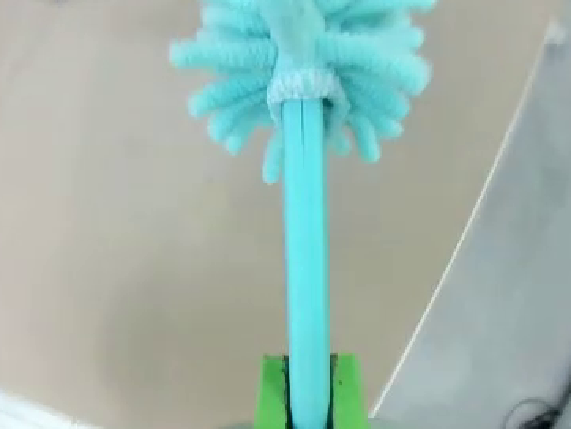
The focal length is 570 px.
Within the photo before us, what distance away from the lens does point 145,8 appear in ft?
1.52

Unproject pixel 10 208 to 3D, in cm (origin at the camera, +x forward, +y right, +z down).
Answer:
(50.6, -26.1, -0.6)

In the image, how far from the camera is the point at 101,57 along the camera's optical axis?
1.550 ft

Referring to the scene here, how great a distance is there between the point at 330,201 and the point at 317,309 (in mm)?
359

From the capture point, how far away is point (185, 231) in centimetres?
50.1

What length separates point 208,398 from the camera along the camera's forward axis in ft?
1.76

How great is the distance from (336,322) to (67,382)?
0.28 metres

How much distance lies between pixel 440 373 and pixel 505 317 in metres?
0.20

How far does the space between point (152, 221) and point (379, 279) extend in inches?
8.16

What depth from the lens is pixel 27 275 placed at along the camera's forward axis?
51.9 cm

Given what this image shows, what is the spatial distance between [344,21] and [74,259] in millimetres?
441

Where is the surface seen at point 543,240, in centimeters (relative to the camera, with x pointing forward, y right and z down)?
(120.0, 57.6, 5.6)

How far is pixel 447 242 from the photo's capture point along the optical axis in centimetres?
49.0

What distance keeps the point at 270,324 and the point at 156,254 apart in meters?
0.12

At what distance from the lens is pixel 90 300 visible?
1.708 feet

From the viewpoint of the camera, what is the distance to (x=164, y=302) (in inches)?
20.34

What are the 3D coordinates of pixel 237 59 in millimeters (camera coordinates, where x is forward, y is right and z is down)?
(137, -12, -38)

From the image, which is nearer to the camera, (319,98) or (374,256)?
(319,98)

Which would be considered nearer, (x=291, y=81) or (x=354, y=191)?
(x=291, y=81)

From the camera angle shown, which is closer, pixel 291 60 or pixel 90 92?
pixel 291 60

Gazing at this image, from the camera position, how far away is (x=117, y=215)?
1.644 ft
